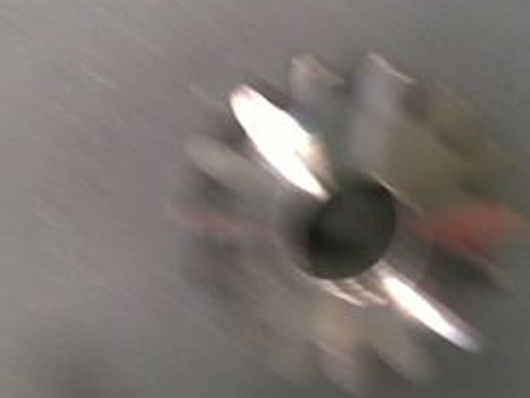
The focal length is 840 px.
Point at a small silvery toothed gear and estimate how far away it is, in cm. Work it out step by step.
Location: (386, 158)
Edges: (217, 289), (498, 149)
Size in the image = sqrt((498 - 217)^2 + (289 - 149)^2) = 314 px
Real size ≈ 4.7 cm
Depth = focal length * real size / size in the image = 840 * 4.7 / 314 = 12.6 cm
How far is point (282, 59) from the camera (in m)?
0.123
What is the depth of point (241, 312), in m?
0.132
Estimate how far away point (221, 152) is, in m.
0.121
